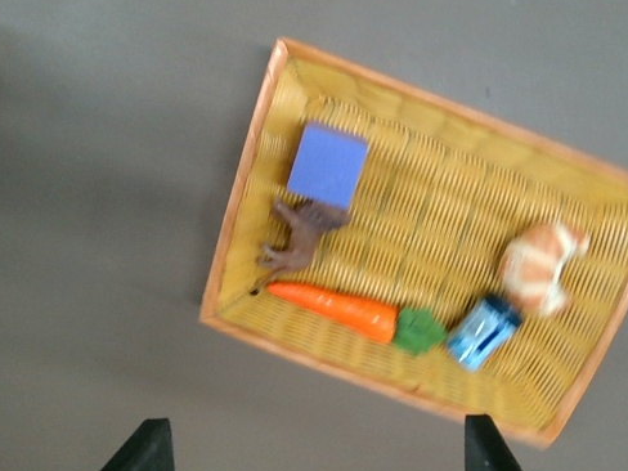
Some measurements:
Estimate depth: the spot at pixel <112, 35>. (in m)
About 0.515 metres.
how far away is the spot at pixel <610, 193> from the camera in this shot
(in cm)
Approximately 45.6 centimetres.
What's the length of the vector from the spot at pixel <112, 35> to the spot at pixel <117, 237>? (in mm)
About 207 millimetres.
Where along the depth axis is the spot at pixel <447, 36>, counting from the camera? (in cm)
Roughly 48.2 centimetres from the viewpoint.
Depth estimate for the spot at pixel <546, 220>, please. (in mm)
Maybe 501 millimetres.
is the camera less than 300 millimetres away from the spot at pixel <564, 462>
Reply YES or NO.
NO
